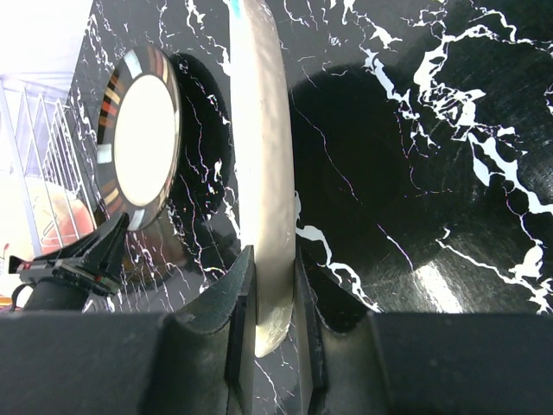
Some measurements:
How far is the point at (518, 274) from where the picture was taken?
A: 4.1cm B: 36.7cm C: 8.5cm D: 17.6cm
D
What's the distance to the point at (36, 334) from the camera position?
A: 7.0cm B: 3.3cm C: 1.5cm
B
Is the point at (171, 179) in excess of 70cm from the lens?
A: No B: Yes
A
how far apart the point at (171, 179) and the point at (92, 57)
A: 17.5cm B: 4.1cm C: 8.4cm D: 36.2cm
D
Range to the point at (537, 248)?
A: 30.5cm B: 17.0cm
B
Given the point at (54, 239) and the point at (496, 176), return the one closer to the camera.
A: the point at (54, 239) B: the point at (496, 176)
B
